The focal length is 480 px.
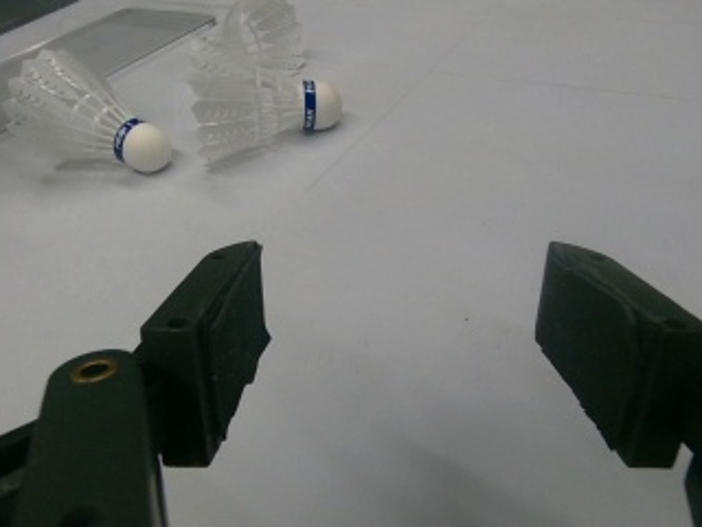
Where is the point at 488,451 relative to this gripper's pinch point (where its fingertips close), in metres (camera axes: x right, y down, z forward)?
(0.026, 0.046, 0.019)

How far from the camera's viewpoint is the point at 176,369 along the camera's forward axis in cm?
6.9

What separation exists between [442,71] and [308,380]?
22.8 cm

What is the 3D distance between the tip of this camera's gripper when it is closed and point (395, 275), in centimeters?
7.1

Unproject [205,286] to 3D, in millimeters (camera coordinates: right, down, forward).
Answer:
(-24, 4, 80)

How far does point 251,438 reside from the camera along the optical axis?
0.145 m

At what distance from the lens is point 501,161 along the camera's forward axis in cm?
22.5

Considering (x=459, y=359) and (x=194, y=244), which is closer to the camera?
(x=459, y=359)

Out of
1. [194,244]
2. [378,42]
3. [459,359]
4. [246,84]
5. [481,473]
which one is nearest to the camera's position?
[481,473]

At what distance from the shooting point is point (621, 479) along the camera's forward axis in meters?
0.121

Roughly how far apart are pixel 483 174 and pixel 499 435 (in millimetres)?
126

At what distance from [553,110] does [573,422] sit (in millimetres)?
177

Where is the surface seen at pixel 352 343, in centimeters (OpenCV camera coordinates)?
(0.0, 2.7, 16.3)

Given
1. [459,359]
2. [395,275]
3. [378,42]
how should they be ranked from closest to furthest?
1. [459,359]
2. [395,275]
3. [378,42]

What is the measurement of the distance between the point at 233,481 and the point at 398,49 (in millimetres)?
299

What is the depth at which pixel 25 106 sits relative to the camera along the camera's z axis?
249 mm

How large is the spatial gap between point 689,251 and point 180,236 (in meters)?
0.209

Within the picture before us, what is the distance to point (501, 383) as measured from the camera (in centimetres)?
14.5

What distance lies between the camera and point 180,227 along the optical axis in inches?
8.89

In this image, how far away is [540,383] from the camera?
0.468ft

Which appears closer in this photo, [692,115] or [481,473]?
[481,473]

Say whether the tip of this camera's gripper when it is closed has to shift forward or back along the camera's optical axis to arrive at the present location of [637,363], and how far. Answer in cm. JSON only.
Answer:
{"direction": "back", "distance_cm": 4.2}

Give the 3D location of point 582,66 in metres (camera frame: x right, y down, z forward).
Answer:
(0.138, -0.117, 0.279)

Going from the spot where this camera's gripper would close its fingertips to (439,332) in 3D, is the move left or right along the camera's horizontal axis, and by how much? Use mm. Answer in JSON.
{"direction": "right", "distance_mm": 18}

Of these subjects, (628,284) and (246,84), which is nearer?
(628,284)

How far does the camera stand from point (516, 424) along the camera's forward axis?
135mm
